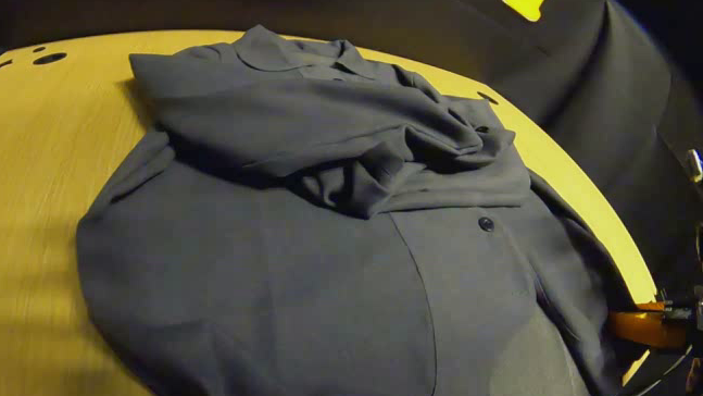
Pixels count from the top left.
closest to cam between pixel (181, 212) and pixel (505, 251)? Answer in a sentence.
That would be pixel (181, 212).
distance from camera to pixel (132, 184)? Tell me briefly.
Around 17.9 centimetres.
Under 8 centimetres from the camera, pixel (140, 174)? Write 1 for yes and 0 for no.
0
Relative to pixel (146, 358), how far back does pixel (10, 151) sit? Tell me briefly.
Around 8.0 centimetres deeper.
